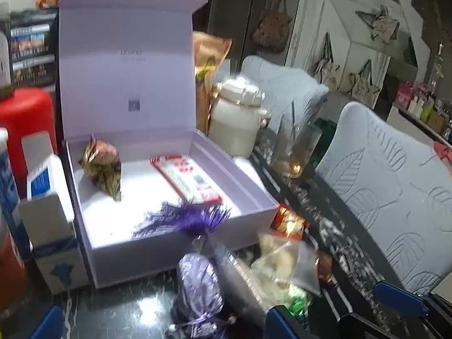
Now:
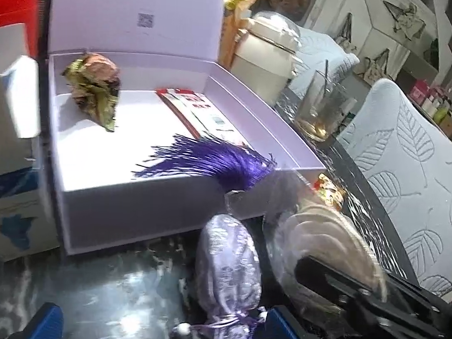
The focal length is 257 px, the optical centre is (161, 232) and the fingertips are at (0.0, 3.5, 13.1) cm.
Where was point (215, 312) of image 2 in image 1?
[191, 315]
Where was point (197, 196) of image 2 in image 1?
[176, 244]
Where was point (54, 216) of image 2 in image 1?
[85, 264]
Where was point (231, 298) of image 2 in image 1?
[199, 305]
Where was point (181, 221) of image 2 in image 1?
[169, 262]
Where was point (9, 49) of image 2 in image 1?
[41, 150]
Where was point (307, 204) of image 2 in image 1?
[266, 237]
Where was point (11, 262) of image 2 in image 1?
[58, 294]
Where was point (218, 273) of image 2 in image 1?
[187, 290]
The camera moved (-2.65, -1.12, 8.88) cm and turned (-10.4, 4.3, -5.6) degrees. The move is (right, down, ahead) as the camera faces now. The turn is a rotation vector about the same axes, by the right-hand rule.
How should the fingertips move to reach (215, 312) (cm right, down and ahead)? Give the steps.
Same point in image 1: (191, 315)
Lens distortion: small
With the camera's turn undone = (191, 315) rotated by (10.4, -4.3, 5.6) degrees = (165, 267)
Disparity in x = 165 - 215 = -50 px
Pixels from centre = 165 - 161 = 4 px
Depth = (focal length × move right - pixels from centre × move ahead) / disparity = (257 × (-2.65) - 4 × 8.88) / (-50) = (-681.05 - 35.52) / (-50) = -716.57 / (-50) = 14.3 cm
Right of the camera ≈ 3.1 cm
Down from the camera ≈ 4.7 cm
From the fingertips = (right, down, depth) - fingertips = (3.1, 4.7, 14.3) - (0.0, 3.5, 13.1) = (3.1, 1.2, 1.2) cm
Would the fingertips close on that exact spot? maybe
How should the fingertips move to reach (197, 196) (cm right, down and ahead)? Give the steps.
Same point in image 1: (176, 244)
Lens distortion: small
With the camera's turn undone = (176, 244) rotated by (10.4, -4.3, 5.6) degrees = (158, 198)
Disparity in x = 158 - 197 = -39 px
Pixels from centre = 158 - 161 = -3 px
Depth = (focal length × move right - pixels from centre × move ahead) / disparity = (257 × (-2.65) - (-3) × 8.88) / (-39) = (-681.05 - (-26.64)) / (-39) = -654.41 / (-39) = 16.8 cm
Right of the camera = (x - centre x) × depth / focal length = (197 - 161) × 16.8 / 257 = 2.4 cm
Down from the camera = (y - centre y) × depth / focal length = (196 - 232) × 16.8 / 257 = -2.4 cm
From the fingertips = (right, down, depth) - fingertips = (2.4, -2.4, 16.8) - (0.0, 3.5, 13.1) = (2.4, -5.9, 3.7) cm
Would the fingertips close on that exact spot? no
